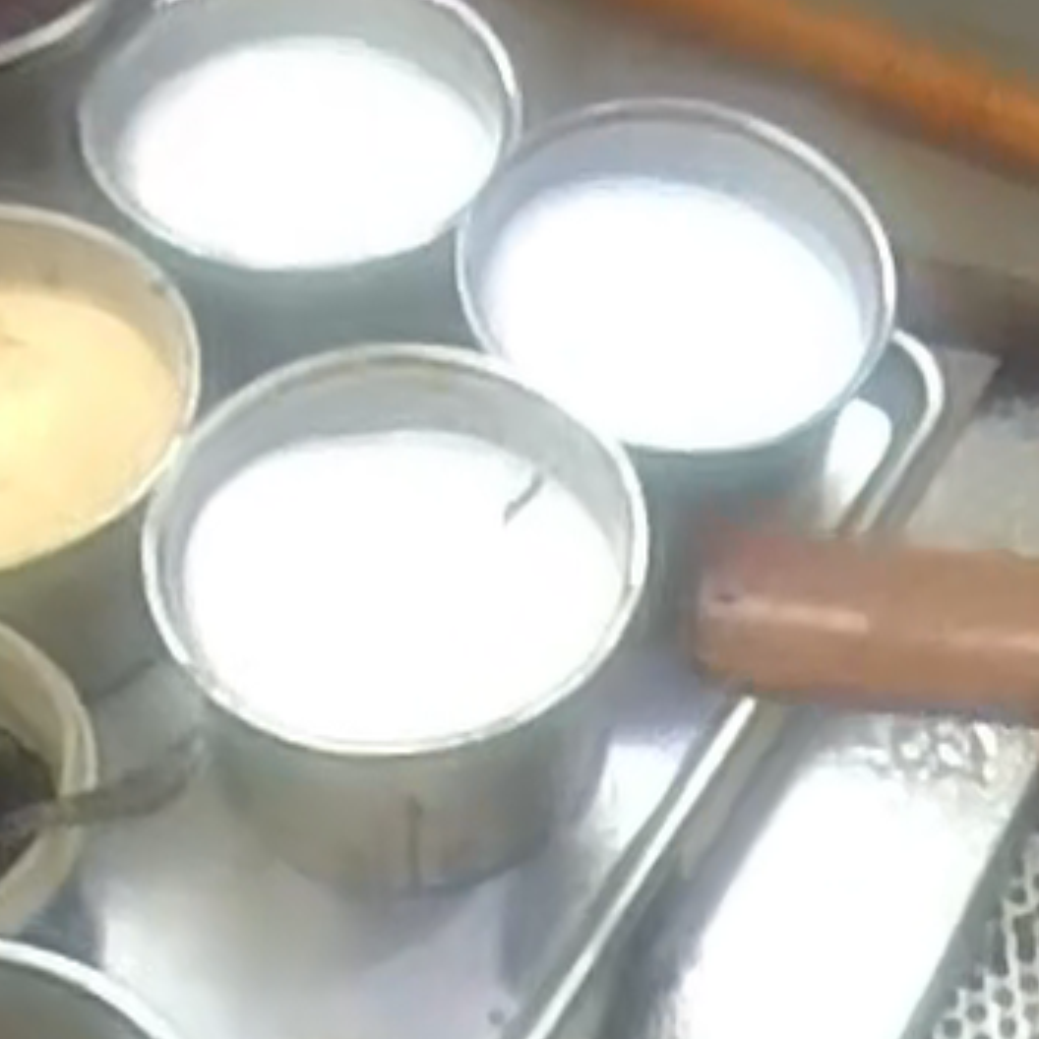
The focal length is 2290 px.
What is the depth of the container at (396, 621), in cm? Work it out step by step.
Edges: (396, 345), (396, 897)
Actual size ≈ 14.5 cm
Apparent size = 897 − 345 = 552 px
Depth = focal length × actual size / apparent size = 2290 × 14.5 / 552 = 60.2 cm
